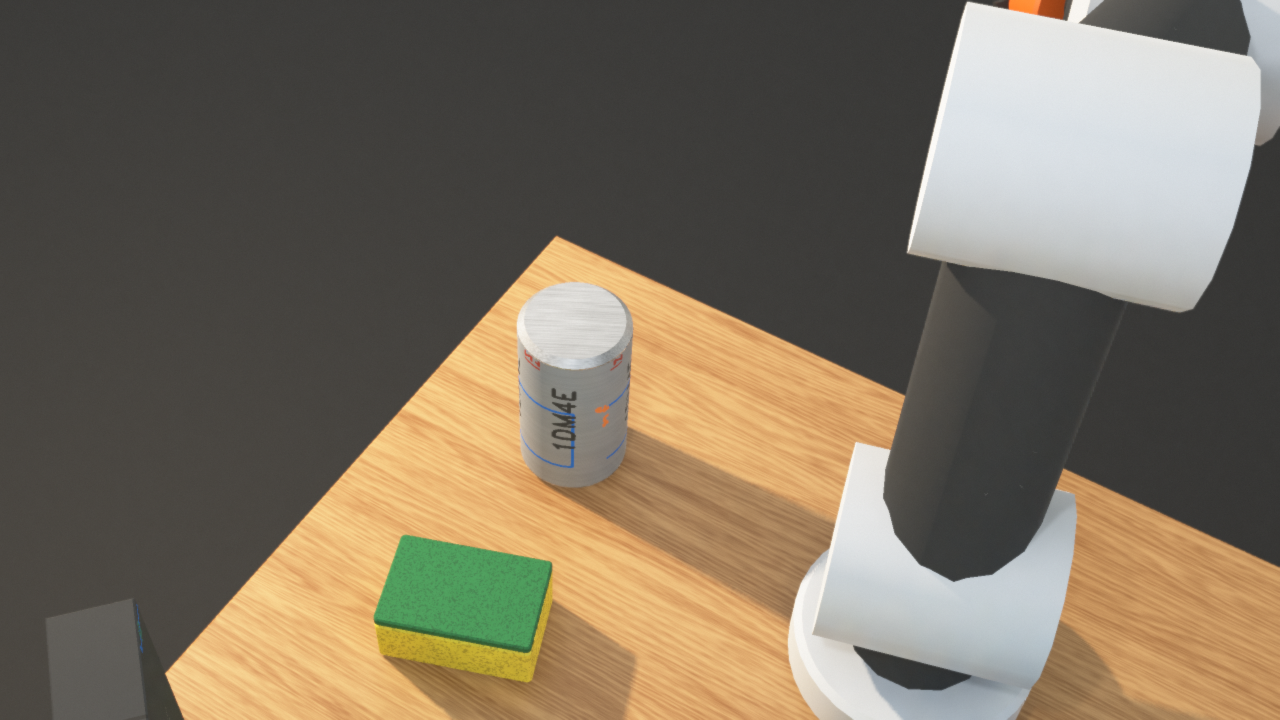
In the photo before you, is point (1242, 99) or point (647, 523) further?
point (647, 523)

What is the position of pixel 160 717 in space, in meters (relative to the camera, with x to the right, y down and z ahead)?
(-0.212, 0.158, 0.665)

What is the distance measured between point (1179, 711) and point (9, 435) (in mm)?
1509

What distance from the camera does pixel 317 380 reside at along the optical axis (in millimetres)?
1959

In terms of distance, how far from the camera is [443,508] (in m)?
0.912

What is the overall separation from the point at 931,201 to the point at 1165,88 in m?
0.095

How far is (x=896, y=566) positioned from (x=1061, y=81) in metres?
0.269

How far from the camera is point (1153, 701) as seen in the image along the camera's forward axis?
2.785 ft

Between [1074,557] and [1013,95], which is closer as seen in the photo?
[1013,95]

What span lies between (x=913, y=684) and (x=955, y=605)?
0.088 m

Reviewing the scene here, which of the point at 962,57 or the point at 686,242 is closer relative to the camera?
the point at 962,57

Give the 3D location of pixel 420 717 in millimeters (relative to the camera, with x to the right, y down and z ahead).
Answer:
(-120, 196, 823)

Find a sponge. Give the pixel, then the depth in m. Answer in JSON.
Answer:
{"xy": [464, 608], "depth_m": 0.822}

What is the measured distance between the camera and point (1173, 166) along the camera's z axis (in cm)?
55.8

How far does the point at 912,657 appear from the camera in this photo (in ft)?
2.522

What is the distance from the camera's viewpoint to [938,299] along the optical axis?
25.96 inches

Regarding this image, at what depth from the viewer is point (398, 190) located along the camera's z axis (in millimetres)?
2192

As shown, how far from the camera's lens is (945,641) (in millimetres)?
745
